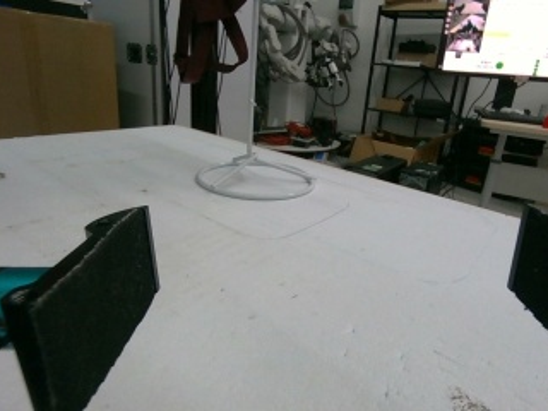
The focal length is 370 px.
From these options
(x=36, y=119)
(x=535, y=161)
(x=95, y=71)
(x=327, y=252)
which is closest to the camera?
(x=327, y=252)

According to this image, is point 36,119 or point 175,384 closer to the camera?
point 175,384

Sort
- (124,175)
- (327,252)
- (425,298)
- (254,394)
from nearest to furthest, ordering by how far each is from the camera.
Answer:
(254,394) → (425,298) → (327,252) → (124,175)

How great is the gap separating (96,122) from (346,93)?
2292 millimetres

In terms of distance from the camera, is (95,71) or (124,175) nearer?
(124,175)

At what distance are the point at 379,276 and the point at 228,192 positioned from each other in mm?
187

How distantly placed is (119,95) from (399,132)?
7.484 feet

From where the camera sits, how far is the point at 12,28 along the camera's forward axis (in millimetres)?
1392

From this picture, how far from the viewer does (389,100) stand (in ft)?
10.194

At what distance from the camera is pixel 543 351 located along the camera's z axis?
0.632 ft

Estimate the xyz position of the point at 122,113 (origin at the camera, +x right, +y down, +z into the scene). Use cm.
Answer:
(-89.8, -54.5, 225.1)

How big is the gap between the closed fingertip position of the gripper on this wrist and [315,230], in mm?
212

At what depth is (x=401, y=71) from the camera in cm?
316.6

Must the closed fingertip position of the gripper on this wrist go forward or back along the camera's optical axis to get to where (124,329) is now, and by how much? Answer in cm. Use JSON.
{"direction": "back", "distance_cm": 3.2}

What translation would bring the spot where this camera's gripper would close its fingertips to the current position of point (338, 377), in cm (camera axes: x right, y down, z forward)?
(1.5, 7.4, 5.9)

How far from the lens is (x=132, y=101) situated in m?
2.163

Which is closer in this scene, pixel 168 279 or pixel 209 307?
pixel 209 307

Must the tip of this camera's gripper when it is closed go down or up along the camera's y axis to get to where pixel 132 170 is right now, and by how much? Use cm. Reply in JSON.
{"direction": "up", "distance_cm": 4.8}

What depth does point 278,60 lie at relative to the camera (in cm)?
281.2

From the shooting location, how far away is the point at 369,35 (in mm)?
3156

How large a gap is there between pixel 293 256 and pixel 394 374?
0.118 metres

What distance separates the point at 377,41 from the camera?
3.046 m

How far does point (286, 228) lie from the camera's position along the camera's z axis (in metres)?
0.321

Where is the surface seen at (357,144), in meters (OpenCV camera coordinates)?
(0.624, -0.456, 2.764)

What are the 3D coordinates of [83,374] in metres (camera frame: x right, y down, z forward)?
(-0.032, 0.029, 0.065)

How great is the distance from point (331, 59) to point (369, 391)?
10.444ft

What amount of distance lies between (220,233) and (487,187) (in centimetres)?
175.9
